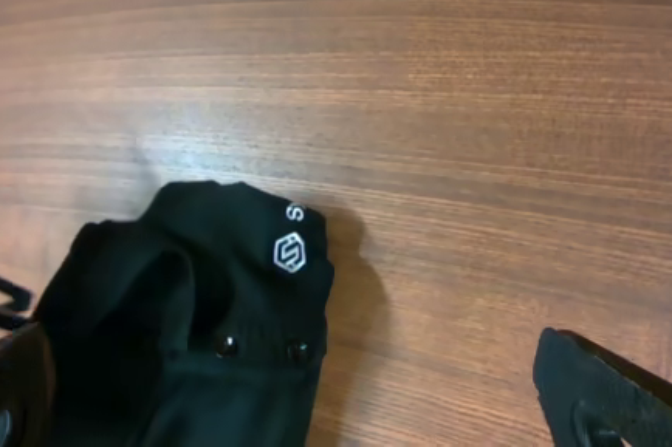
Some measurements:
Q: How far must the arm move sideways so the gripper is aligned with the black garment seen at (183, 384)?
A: 2.8 inches left.
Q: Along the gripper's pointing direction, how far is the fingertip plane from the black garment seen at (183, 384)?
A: 5.5 inches.
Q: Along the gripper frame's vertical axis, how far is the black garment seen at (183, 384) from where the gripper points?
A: 6.5 inches down.
